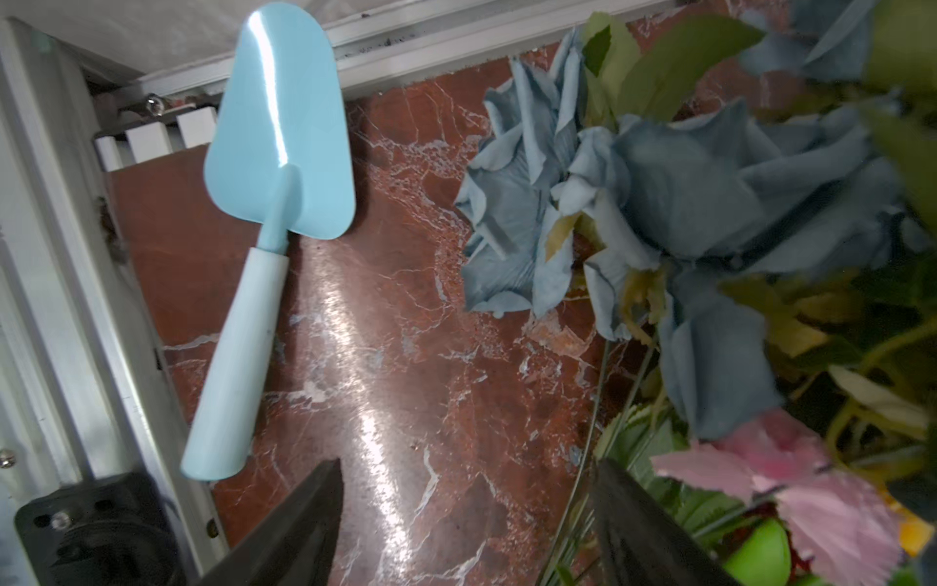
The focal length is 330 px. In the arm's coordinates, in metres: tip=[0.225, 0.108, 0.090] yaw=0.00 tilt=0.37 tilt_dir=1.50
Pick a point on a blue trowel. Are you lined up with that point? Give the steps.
Blue trowel: pixel (278, 161)
Going straight down, the gripper lands at: (462, 374)
Error right in the picture ≈ -0.086 m
Error up in the picture ≈ 0.102 m
Picture right, in the arm's axes = (cos(yaw), sin(yaw)) = (cos(0.00), sin(0.00)) = (1.000, 0.000)
Picture up, in the arm's axes = (-sin(yaw), cos(yaw)) = (0.000, 1.000)
Move = error right × picture right + error up × picture up = -0.086 × (1.000, 0.000) + 0.102 × (0.000, 1.000) = (-0.086, 0.102) m
Target = tip + move = (0.225, 0.108) + (-0.086, 0.102) = (0.139, 0.210) m
Length of the move = √((-0.086)² + 0.102²) = 0.133 m
Lined up (within 0.02 m)? 0.133 ≥ 0.02, so no
